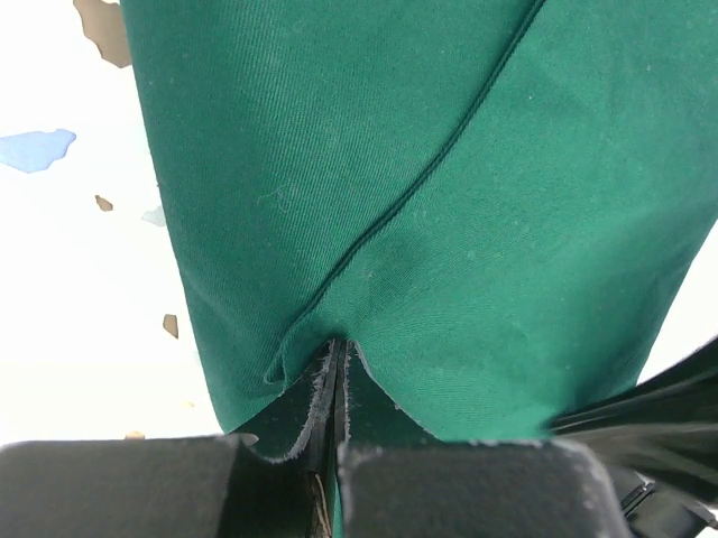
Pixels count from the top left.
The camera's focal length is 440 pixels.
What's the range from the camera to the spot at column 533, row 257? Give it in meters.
0.182 m.
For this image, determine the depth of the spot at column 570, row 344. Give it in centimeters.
22.9 cm.
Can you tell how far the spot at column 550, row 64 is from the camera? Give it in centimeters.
14.5 cm.
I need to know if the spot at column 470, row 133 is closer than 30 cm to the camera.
Yes.
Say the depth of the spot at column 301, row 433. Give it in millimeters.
75 mm.
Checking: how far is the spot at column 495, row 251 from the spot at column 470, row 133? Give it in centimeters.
4.9 cm.
